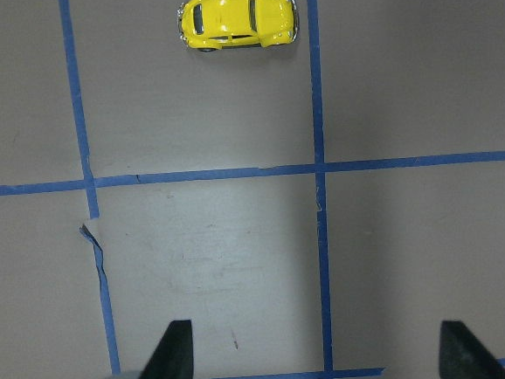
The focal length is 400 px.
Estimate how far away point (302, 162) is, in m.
0.42
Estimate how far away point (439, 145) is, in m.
0.42
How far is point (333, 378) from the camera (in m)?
0.47
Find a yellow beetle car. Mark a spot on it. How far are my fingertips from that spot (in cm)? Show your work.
Where the fingertips would meet: pixel (313, 329), depth ≈ 16.0 cm
Yellow beetle car: pixel (212, 24), depth ≈ 37.7 cm
Forward = object depth - fingertip depth = 37.7 - 16.0 = 21.7 cm
Right of the fingertips ≈ -7.8 cm
Down from the fingertips ≈ -20.7 cm
Distance = √(forward² + right² + down²) = √(21.7² + (-7.8)² + (-20.7)²) = 31.0 cm
